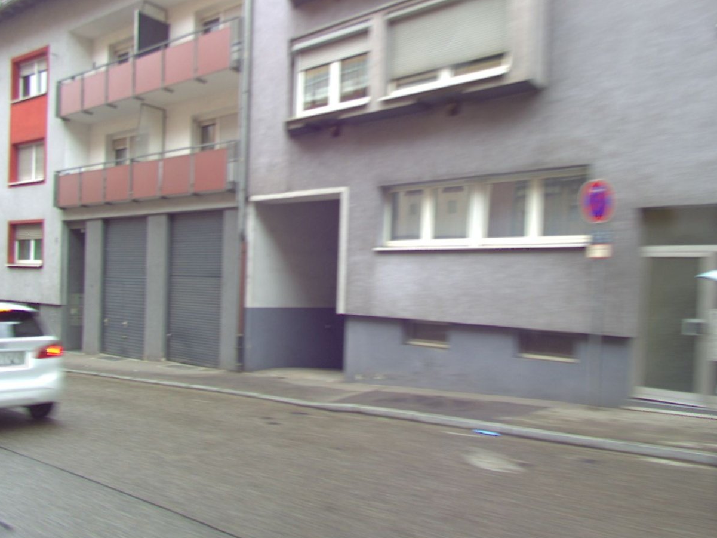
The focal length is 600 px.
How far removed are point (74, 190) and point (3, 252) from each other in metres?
5.27

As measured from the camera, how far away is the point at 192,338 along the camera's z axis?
15.1 metres

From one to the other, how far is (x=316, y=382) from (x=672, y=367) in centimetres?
638

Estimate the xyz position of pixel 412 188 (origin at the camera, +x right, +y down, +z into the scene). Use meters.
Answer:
(0.99, -1.45, 11.16)

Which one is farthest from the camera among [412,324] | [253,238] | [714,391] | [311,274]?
[311,274]

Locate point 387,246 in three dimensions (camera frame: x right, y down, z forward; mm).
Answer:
(533, -388, 11055)

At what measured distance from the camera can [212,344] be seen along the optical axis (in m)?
14.6

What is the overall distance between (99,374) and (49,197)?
1451 centimetres

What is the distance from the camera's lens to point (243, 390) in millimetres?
11052

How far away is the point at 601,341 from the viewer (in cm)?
864

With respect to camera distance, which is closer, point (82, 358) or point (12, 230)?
point (82, 358)

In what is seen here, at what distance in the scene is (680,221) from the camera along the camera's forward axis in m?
8.11

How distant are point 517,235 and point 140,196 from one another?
34.0 feet

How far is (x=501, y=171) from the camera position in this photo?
9.74 m

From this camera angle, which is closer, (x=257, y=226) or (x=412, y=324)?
(x=412, y=324)

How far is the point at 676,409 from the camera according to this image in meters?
7.93

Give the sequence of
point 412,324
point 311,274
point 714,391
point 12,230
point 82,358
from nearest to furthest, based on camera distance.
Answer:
point 82,358, point 714,391, point 412,324, point 311,274, point 12,230

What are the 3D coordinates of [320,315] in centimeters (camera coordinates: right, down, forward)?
(-100, 118, 1548)

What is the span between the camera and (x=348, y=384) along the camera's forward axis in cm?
1144

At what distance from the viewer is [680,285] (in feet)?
26.5

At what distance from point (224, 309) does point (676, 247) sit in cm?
973

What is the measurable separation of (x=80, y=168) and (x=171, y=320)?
5.86m

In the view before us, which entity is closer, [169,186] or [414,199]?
[414,199]
